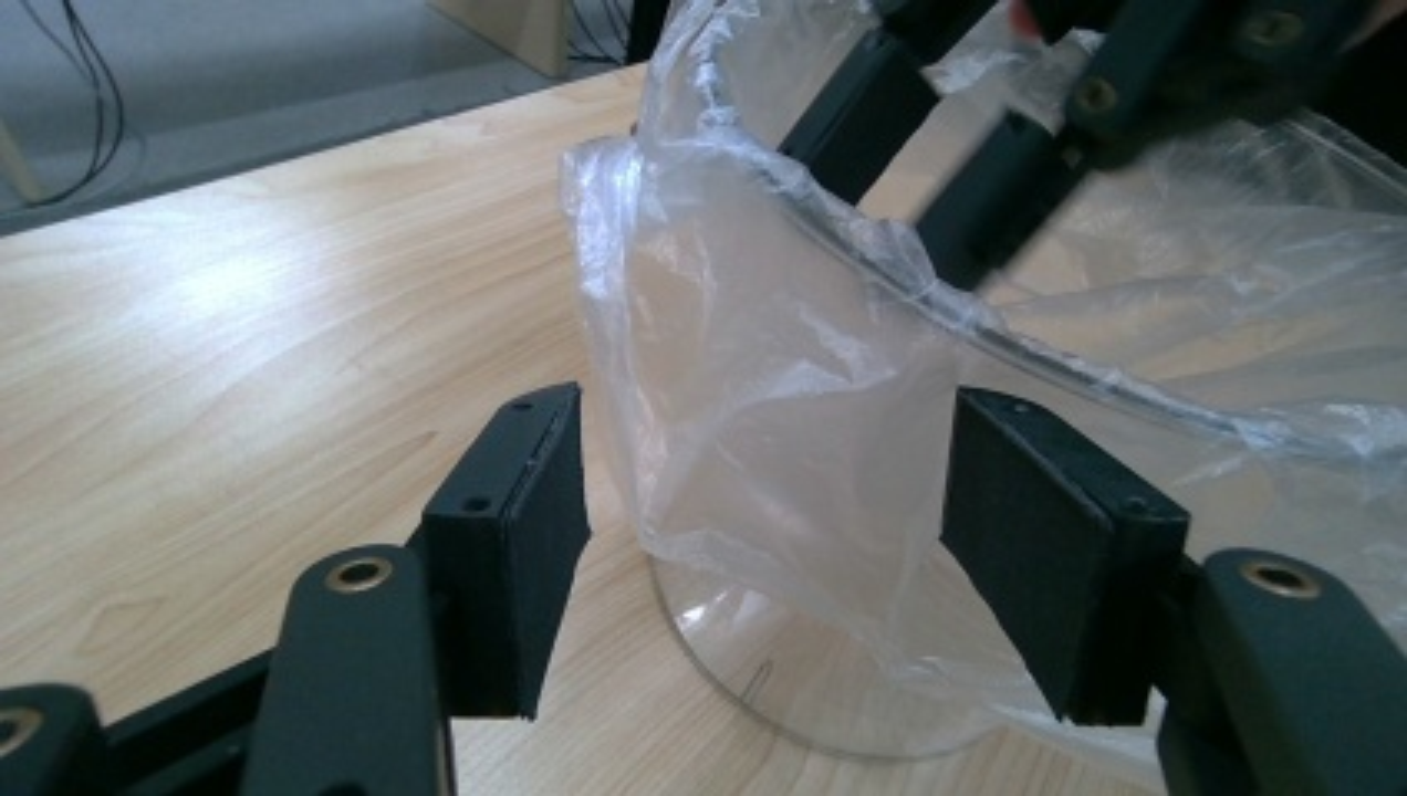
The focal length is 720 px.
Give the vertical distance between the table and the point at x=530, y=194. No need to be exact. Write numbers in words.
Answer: zero centimetres
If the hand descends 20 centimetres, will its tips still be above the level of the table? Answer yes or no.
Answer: no
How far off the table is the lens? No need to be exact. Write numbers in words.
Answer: twenty-one centimetres
